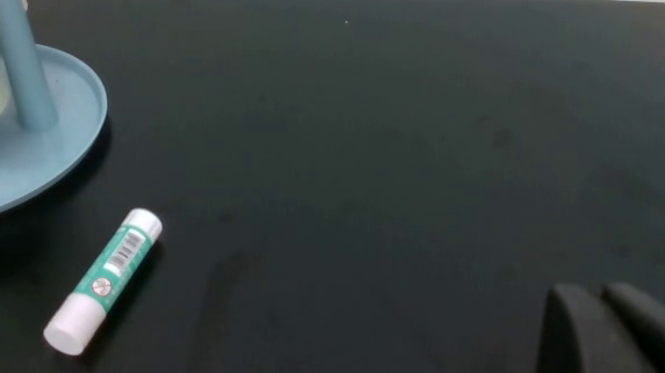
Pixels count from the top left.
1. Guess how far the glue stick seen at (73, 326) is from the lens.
0.278 metres.
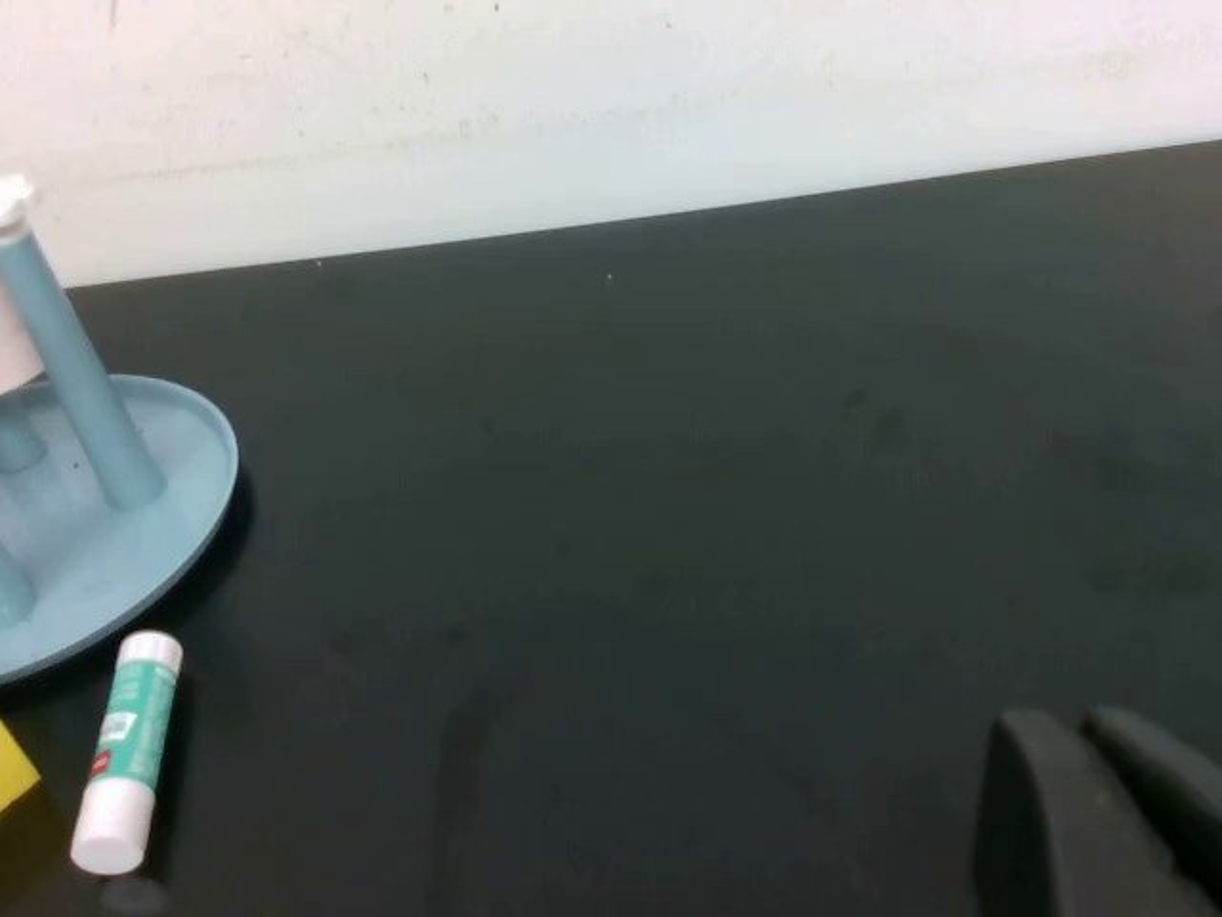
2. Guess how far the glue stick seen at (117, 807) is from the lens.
0.291 metres.
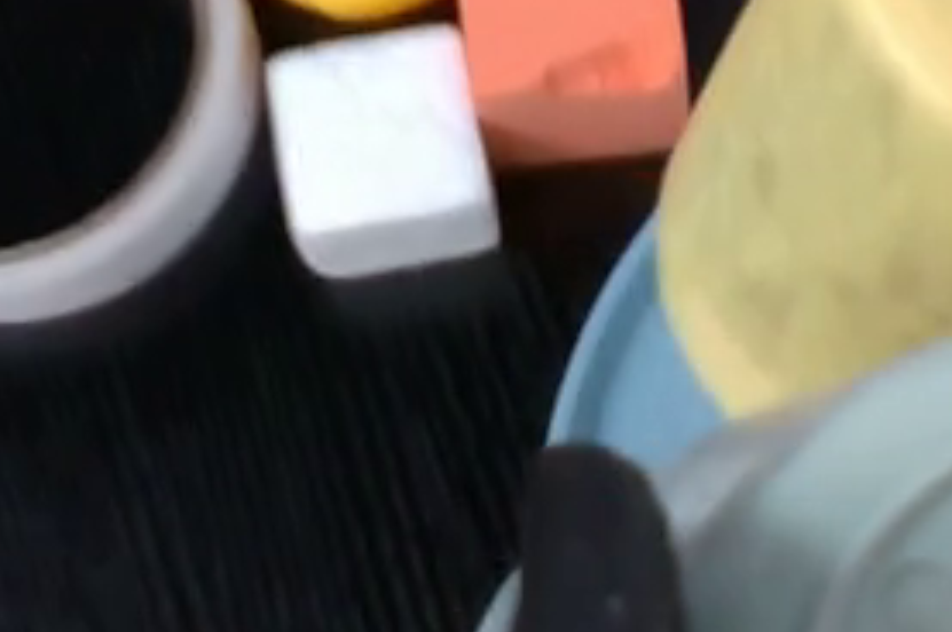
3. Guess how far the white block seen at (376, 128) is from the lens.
0.373 metres.
